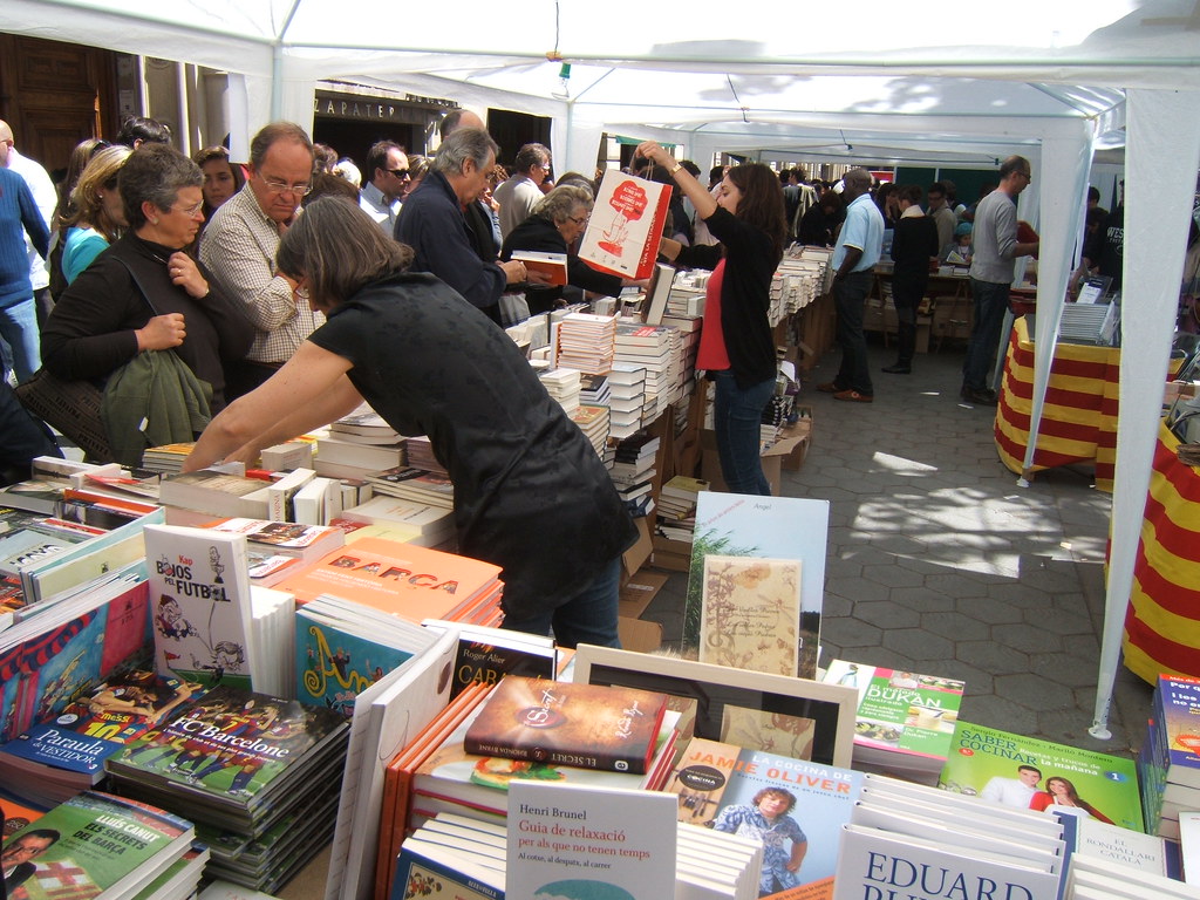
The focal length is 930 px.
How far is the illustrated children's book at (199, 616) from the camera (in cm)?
138.2
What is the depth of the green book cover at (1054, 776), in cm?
146.1
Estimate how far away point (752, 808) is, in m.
1.201
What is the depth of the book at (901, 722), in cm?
148.9
